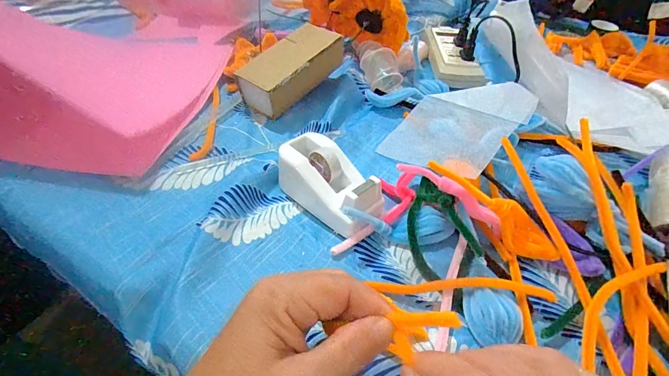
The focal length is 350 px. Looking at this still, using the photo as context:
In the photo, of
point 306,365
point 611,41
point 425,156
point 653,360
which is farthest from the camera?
point 611,41

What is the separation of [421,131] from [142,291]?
321 mm

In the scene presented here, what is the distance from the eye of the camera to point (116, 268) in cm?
27.7

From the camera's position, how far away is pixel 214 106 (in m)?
0.432

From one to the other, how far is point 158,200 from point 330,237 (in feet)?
0.531

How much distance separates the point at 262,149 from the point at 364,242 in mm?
158

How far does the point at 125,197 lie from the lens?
324 millimetres

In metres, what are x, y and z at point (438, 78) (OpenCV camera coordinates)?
(0.148, -0.157, 0.506)

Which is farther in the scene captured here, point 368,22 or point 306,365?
point 368,22

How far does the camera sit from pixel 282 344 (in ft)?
0.511

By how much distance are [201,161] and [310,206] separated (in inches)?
5.00

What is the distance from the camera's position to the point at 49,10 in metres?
0.586

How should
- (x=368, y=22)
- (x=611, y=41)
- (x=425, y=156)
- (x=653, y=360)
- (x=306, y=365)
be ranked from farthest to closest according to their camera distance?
(x=611, y=41), (x=368, y=22), (x=425, y=156), (x=653, y=360), (x=306, y=365)

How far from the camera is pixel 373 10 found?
49.6 centimetres

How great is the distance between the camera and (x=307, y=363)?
0.499 ft

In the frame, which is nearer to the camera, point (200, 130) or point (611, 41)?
point (200, 130)

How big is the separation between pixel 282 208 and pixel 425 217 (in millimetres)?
129

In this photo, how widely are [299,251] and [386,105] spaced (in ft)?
0.829

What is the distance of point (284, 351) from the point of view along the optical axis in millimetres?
155

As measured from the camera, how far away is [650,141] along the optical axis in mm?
424

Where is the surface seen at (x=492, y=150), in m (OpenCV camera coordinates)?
(0.161, -0.038, 0.361)

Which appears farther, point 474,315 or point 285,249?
point 285,249

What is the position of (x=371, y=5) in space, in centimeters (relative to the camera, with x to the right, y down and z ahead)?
(5.1, -25.3, 49.1)
